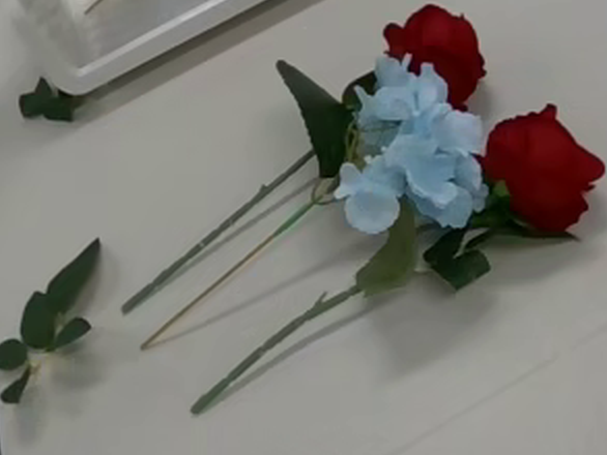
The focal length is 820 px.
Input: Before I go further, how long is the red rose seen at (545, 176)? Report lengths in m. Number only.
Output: 0.078
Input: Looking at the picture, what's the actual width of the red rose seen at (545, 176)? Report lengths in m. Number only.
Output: 0.053
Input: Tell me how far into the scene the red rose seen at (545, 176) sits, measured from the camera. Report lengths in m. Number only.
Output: 0.510
